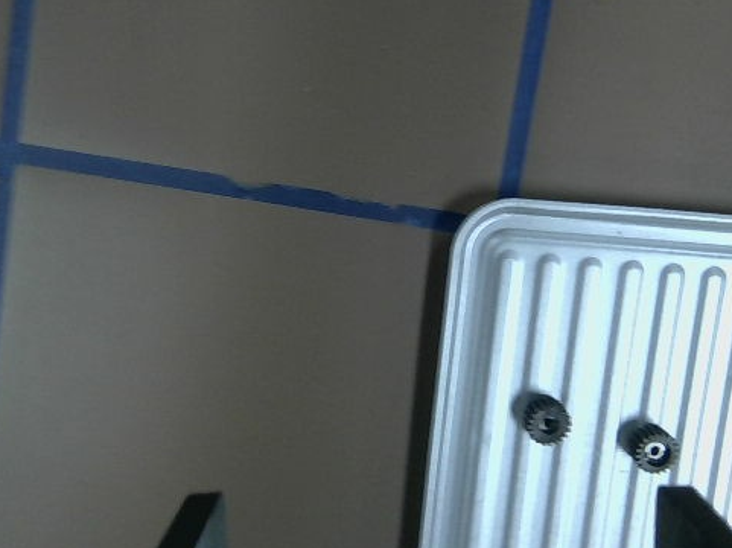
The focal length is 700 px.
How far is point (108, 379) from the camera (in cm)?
35.0
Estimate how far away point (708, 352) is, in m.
0.349
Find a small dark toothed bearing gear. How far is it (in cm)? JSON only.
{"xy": [544, 417], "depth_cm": 34.0}
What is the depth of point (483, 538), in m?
0.360
